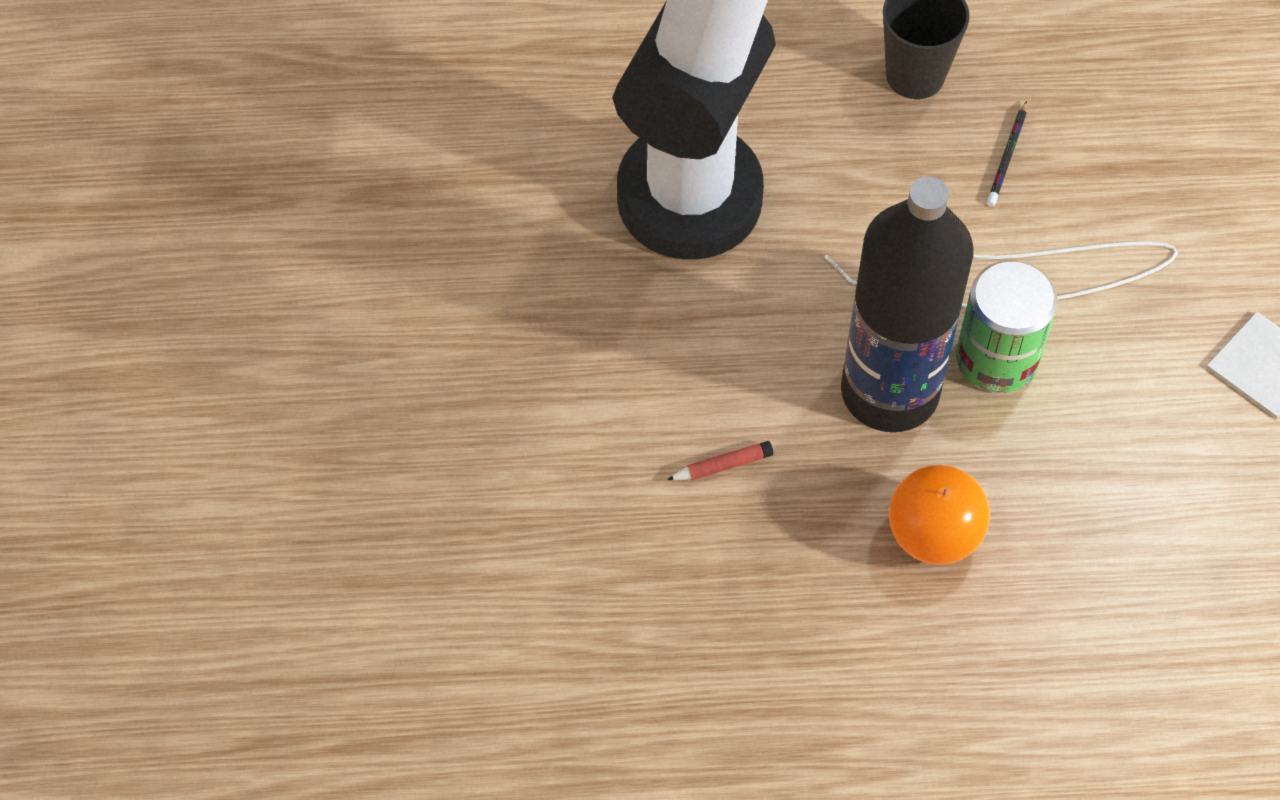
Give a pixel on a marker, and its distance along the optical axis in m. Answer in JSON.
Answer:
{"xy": [724, 462], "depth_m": 2.057}

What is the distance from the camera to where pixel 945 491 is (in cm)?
196.4

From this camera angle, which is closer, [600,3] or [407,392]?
[407,392]

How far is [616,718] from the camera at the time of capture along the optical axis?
1.958m

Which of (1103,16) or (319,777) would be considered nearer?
(319,777)

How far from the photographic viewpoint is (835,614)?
78.85 inches

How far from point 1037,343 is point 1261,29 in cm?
47.9

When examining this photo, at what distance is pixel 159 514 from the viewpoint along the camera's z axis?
2046 mm

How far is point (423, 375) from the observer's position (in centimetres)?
211.2

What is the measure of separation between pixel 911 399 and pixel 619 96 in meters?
0.357

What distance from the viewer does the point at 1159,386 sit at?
2109 mm

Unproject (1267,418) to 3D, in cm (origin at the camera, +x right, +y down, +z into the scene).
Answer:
(55.0, 1.6, 209.4)

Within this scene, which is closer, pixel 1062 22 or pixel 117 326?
pixel 117 326

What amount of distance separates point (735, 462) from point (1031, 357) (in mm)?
270

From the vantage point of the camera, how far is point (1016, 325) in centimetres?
201.0

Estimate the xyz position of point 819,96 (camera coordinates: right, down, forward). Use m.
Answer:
(0.170, -0.287, 2.258)

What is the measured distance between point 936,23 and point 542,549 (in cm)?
63.7

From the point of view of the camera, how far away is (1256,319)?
2.135 m

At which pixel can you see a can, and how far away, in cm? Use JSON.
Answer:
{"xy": [1006, 326], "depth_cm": 201.0}
